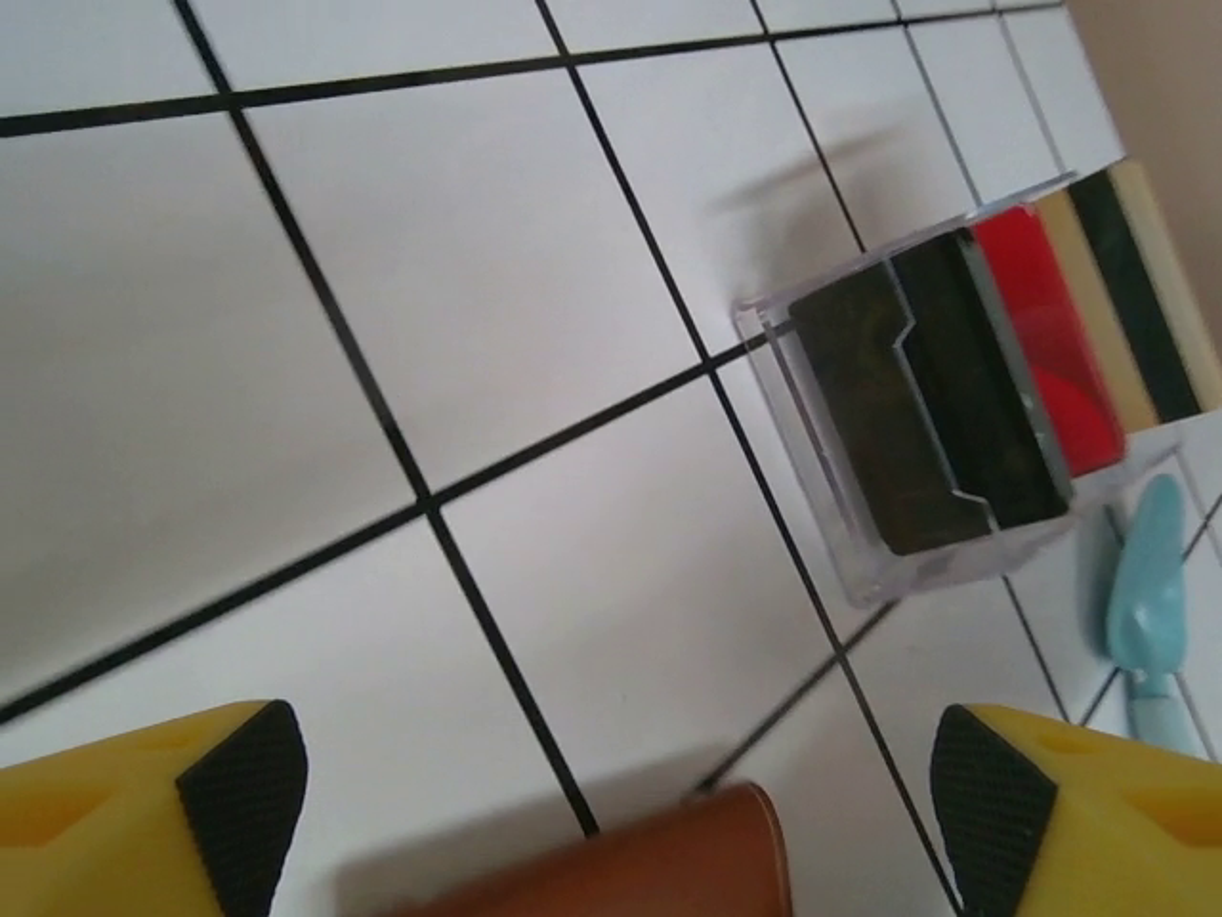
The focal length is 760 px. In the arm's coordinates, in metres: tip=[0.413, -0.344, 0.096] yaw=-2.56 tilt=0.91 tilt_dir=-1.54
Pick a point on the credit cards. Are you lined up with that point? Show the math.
Credit cards: pixel (955, 383)
Going straight down, the gripper lands at: (395, 710)
Error right in the picture ≈ 0.142 m
Error up in the picture ≈ 0.090 m
Picture right, in the arm's axes = (cos(yaw), sin(yaw)) = (cos(-2.56), sin(-2.56)) = (-0.836, -0.549)
Picture up, in the arm's axes = (-sin(yaw), cos(yaw)) = (0.549, -0.836)
Move = error right · picture right + error up · picture up = 0.142 · (-0.836, -0.549) + 0.090 · (0.549, -0.836) = (-0.069, -0.153) m
Target = tip + move = (0.413, -0.344) + (-0.069, -0.153) = (0.344, -0.497) m
Distance to move = √((-0.069)² + (-0.153)²) = 0.168 m
Lined up (within 0.02 m)? 0.168 ≥ 0.02, so no
